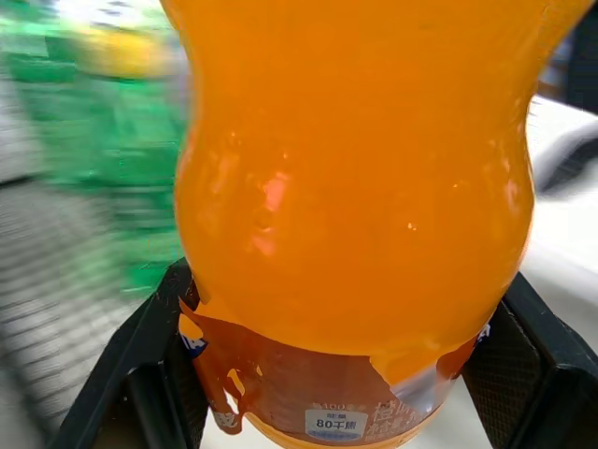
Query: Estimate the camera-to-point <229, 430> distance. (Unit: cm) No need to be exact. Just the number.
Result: 8
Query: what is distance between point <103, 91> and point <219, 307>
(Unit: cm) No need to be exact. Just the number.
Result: 16
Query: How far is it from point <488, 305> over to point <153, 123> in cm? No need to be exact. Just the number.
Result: 17
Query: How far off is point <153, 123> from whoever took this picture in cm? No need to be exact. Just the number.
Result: 18
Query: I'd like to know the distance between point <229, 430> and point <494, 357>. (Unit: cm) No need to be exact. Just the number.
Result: 6
